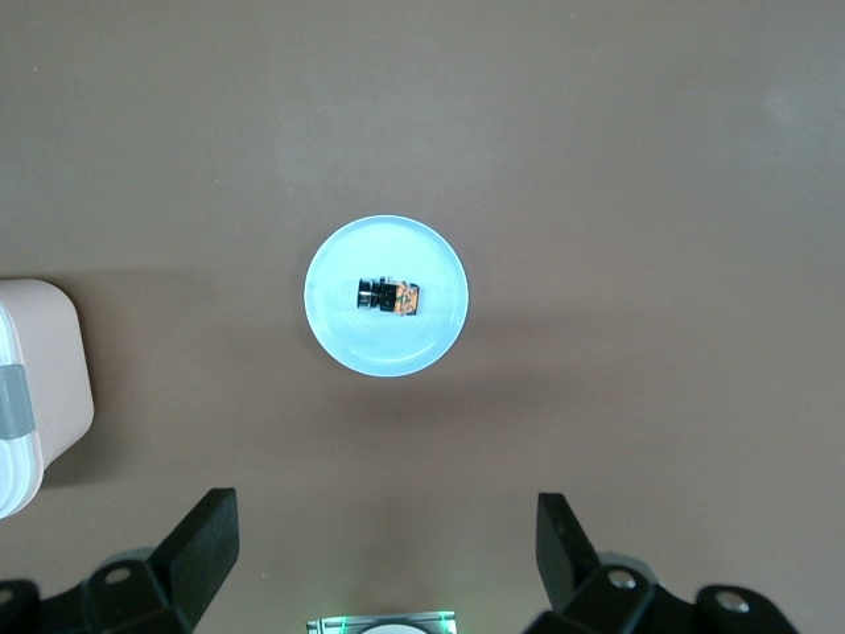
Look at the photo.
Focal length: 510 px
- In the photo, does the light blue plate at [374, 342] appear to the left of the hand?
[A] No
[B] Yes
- B
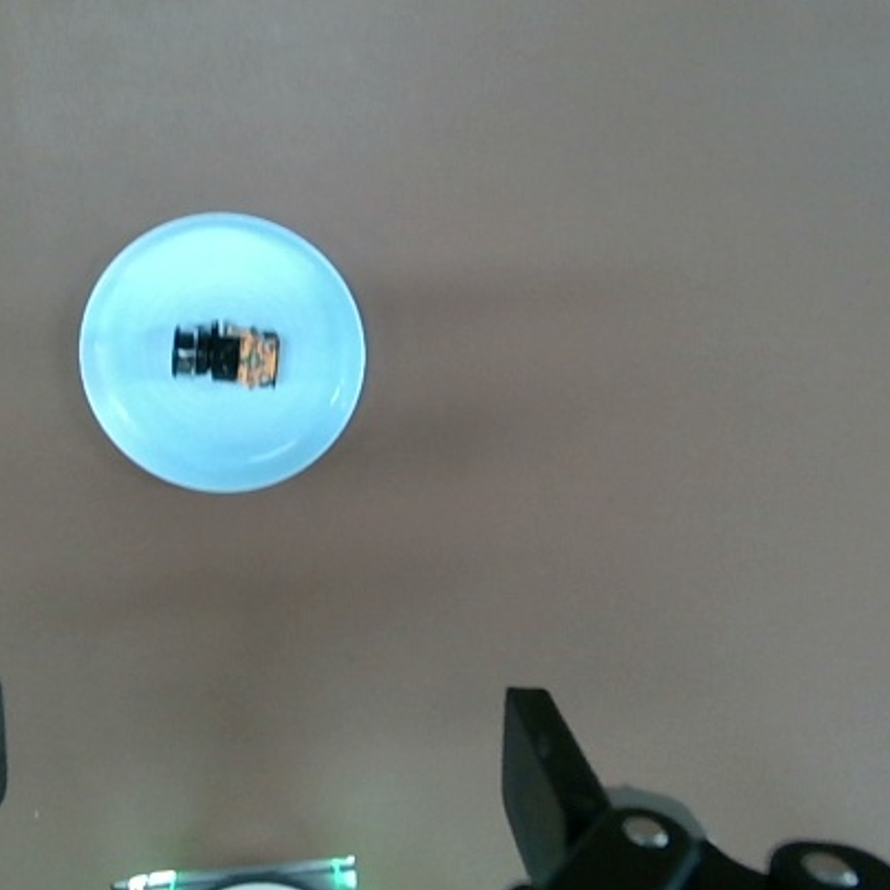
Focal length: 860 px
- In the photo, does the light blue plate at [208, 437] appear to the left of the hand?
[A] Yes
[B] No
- A
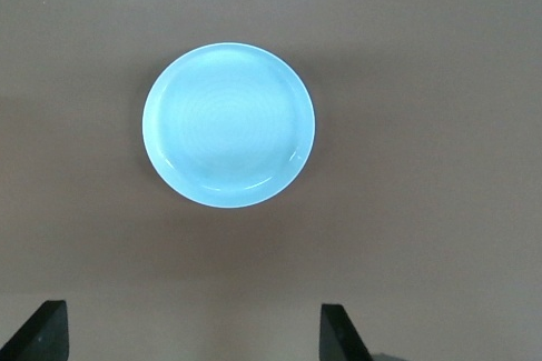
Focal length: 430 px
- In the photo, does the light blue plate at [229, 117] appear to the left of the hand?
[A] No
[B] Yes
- A
